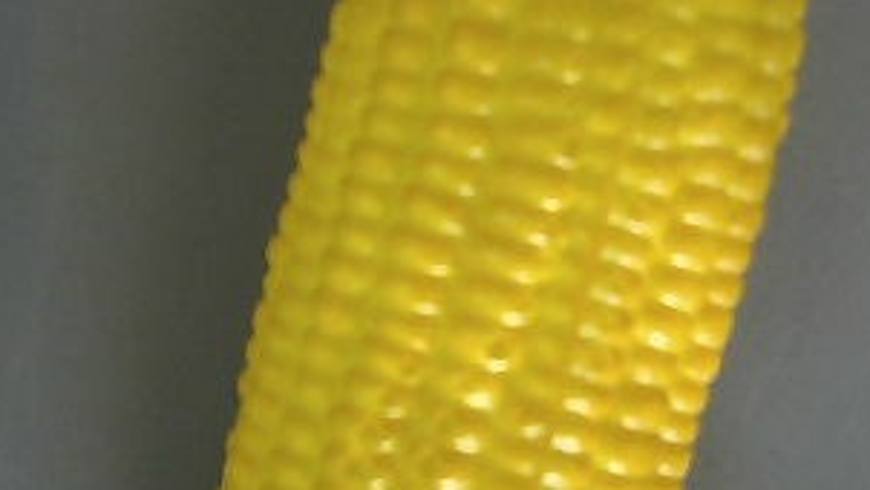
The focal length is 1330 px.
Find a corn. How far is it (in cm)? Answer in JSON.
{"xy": [511, 252], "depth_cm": 13.1}
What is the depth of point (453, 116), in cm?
13.3
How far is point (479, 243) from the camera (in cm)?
13.2
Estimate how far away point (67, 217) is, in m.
0.174
